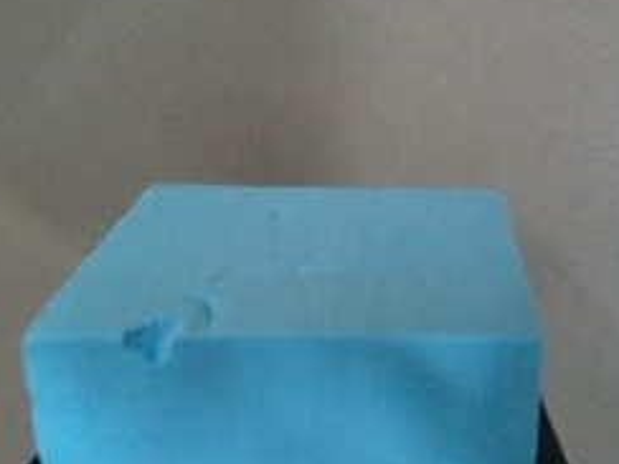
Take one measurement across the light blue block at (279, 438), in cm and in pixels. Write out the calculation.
Actual size ~ 5.8 cm
Edges: (39, 438), (534, 438)
Size in the image = 534 - 39 = 495 px
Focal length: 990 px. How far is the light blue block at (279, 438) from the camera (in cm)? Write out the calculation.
Depth = focal length * actual size / size in the image = 990 * 5.8 / 495 = 11.6 cm
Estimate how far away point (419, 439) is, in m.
0.111
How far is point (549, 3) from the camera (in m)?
0.229
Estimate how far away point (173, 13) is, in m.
0.231
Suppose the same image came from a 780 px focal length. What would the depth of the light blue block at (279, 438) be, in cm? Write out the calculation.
Depth = focal length * actual size / size in the image = 780 * 5.8 / 495 = 9.1 cm
